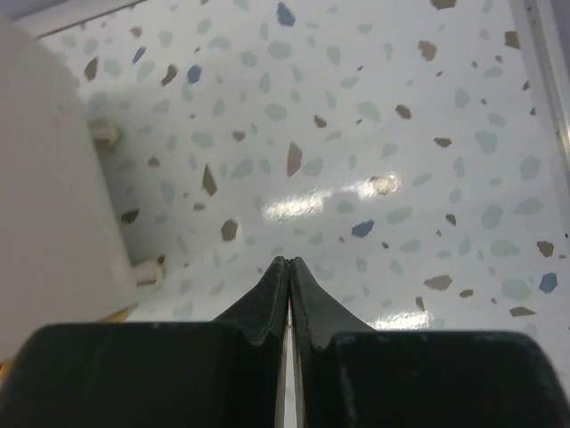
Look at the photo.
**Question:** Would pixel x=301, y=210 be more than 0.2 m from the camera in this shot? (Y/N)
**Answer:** Y.

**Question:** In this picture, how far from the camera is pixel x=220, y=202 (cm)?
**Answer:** Somewhere near 30 cm.

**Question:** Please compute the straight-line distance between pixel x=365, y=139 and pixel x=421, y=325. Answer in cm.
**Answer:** That's roughly 26 cm.

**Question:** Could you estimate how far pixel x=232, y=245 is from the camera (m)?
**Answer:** The depth is 0.30 m.

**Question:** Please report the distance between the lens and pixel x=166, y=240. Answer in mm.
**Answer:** About 304 mm from the camera.

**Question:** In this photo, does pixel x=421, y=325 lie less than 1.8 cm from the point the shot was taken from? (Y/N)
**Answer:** N.

